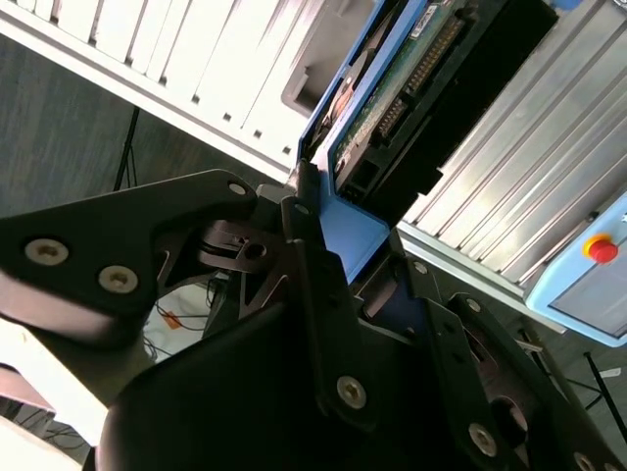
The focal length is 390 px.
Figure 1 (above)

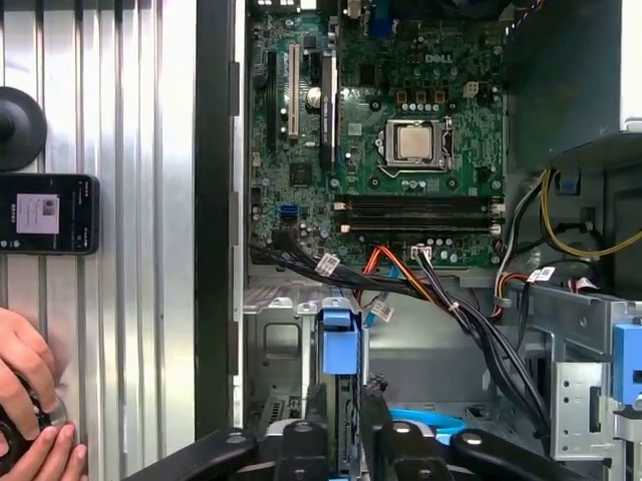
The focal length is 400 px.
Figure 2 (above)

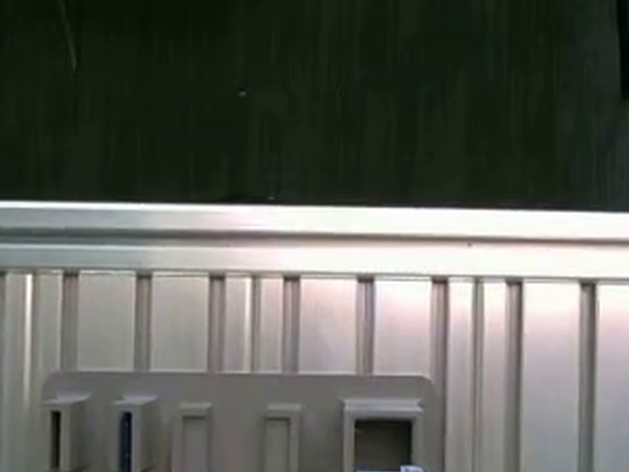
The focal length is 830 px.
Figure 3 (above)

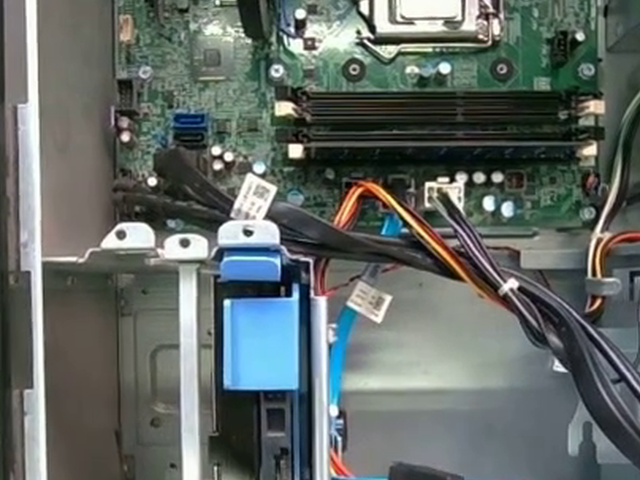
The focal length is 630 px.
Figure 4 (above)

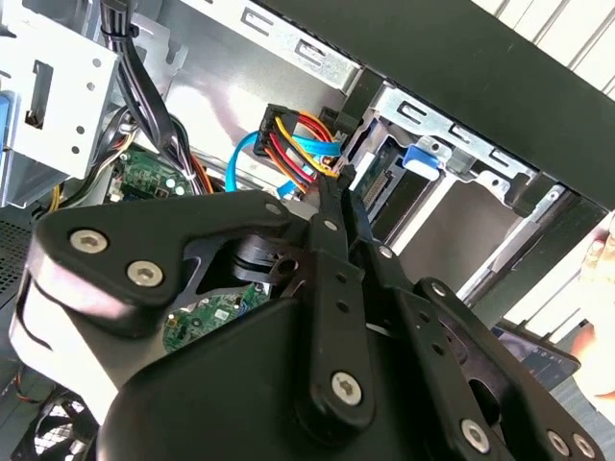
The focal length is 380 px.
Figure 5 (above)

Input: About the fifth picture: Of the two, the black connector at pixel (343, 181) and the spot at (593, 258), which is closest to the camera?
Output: The black connector at pixel (343, 181)
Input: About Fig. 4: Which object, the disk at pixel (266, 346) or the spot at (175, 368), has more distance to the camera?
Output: The spot at (175, 368)
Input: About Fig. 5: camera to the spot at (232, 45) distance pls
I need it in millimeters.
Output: 293 millimetres
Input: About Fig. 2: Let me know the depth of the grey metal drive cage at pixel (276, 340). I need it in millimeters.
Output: 397 millimetres
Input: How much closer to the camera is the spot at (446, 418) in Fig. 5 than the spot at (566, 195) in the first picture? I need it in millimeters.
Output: 436 millimetres
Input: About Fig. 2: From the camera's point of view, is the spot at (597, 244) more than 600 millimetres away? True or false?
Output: False
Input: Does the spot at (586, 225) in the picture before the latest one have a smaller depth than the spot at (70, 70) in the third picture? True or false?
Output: True
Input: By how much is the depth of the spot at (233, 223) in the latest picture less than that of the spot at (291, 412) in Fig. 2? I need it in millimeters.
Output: 260 millimetres
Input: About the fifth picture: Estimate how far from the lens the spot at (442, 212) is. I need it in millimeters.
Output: 287 millimetres
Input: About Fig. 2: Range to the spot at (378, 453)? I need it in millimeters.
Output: 109 millimetres
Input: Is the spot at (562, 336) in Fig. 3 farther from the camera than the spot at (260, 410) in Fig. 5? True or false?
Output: True
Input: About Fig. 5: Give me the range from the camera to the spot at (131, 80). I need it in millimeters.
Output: 185 millimetres
